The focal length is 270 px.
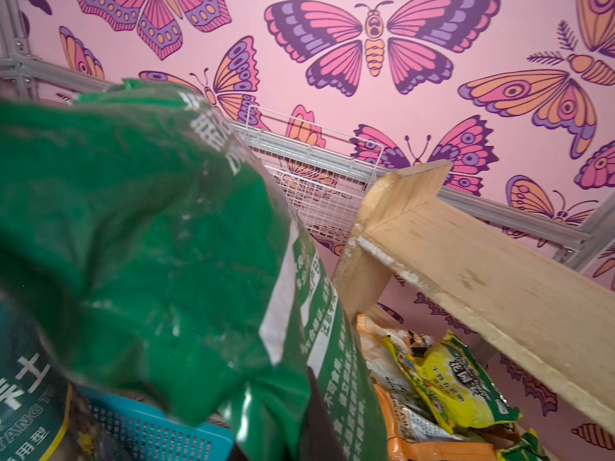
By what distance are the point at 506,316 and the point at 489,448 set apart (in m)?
0.15

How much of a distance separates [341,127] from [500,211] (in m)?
0.33

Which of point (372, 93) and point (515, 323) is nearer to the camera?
point (515, 323)

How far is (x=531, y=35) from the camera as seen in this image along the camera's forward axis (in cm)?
44.2

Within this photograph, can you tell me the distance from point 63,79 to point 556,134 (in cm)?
95.4

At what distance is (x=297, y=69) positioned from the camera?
1.665ft

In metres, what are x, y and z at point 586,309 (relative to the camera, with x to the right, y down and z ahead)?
(0.259, 0.069, 0.273)

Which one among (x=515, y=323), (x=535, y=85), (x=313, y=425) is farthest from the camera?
(x=535, y=85)

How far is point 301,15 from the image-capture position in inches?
18.49

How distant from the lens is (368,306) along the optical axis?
0.48 meters

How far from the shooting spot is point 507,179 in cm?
54.2

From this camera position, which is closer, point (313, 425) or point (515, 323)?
point (313, 425)

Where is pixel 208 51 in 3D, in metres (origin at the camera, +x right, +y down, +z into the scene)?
(-0.193, -0.323, 0.509)

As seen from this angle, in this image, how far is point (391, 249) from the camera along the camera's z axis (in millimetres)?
262

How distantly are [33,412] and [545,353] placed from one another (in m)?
0.46

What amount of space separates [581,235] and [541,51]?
12.35 inches

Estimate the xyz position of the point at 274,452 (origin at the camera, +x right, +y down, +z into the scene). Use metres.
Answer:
(-0.008, 0.047, 0.062)

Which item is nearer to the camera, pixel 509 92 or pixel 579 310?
pixel 579 310

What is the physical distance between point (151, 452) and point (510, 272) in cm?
52.3

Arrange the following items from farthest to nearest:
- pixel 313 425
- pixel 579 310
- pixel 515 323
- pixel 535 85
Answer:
pixel 535 85 > pixel 579 310 > pixel 515 323 > pixel 313 425

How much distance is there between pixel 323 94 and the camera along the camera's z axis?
0.52 m

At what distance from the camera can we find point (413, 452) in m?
0.27

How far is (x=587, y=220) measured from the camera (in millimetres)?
551
